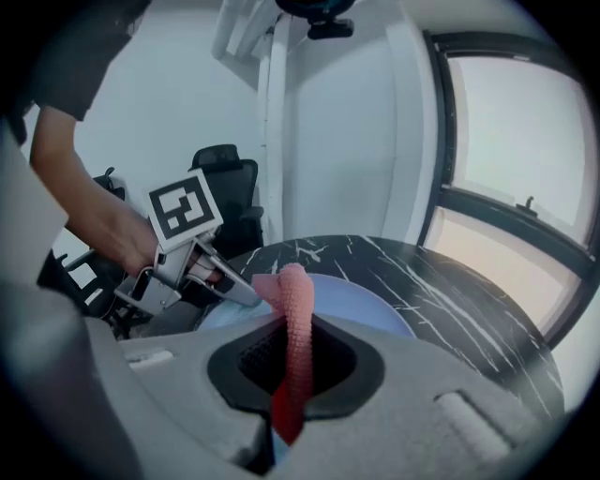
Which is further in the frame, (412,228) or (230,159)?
(230,159)

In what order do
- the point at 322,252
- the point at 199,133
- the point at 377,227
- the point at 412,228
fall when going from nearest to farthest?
the point at 322,252 → the point at 412,228 → the point at 377,227 → the point at 199,133

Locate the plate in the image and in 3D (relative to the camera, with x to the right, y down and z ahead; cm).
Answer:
[370,315], at (10.4, 11.1, 18.1)

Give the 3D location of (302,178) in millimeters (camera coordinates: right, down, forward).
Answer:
(14, -384, 843)

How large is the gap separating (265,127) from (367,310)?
91.5 cm

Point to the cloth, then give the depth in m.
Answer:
(296, 322), 0.081 m

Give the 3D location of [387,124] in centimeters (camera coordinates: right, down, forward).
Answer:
(30.4, -40.2, 36.3)

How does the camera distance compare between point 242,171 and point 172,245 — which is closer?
point 172,245

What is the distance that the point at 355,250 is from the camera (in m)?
0.378

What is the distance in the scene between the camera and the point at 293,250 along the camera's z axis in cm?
37.5

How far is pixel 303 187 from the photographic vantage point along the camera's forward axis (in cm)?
85.9

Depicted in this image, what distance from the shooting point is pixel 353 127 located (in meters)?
0.471

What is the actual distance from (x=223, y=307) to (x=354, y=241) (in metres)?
0.392

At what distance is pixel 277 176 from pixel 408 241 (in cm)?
69.3

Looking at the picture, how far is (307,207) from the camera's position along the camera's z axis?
876 mm

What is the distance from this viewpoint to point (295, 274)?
9.8 centimetres

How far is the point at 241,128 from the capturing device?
2.728 ft

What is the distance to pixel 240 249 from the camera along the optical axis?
89.9 centimetres

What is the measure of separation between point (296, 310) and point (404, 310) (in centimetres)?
22.2
